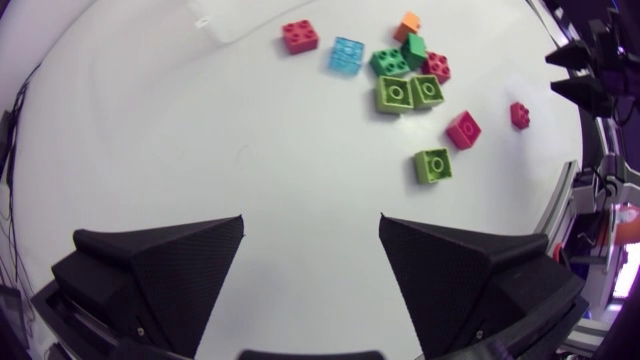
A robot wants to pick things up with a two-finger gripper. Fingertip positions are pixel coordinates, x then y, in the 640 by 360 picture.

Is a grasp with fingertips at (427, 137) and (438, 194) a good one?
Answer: Yes

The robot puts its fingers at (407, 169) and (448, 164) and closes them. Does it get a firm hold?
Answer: Yes

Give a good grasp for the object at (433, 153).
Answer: [[427, 138], [436, 195]]

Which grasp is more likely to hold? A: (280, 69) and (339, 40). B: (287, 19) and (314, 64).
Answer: B

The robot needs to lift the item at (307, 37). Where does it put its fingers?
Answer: [[276, 46], [322, 34]]

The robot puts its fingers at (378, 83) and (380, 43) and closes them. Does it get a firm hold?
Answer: No

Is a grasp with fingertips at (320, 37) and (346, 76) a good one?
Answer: No

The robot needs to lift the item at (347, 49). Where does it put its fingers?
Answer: [[329, 34], [364, 86]]

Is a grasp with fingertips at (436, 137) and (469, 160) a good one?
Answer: No

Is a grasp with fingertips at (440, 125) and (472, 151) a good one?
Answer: Yes

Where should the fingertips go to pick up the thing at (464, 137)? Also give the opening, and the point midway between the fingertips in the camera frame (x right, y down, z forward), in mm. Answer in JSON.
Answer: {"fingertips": [[449, 113], [470, 150]], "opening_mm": 51, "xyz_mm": [174, -36, 221]}

